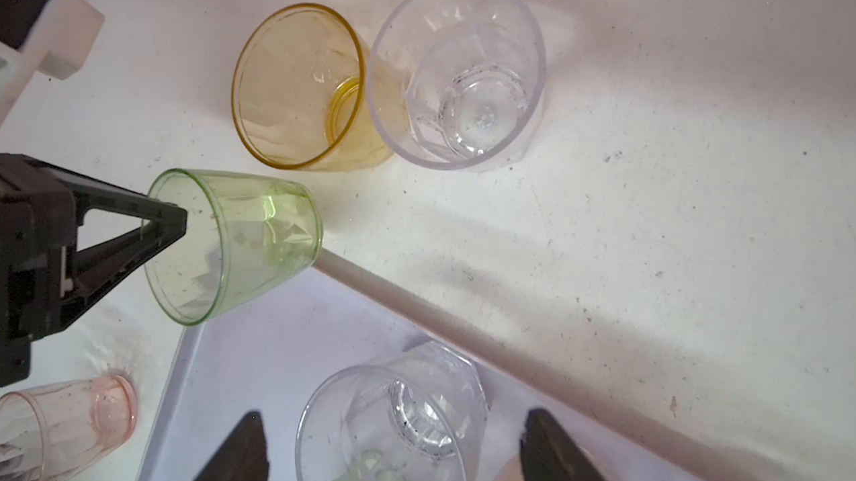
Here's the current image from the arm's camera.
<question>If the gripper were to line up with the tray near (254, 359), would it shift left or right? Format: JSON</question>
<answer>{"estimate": "left"}</answer>
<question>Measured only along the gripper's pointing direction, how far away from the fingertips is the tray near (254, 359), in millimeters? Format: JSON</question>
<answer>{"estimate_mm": 182}</answer>
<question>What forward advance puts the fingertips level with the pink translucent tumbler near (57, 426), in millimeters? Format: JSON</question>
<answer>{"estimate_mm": 159}</answer>
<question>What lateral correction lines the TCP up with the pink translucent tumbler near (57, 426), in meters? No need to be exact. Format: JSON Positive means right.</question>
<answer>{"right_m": -0.25}</answer>
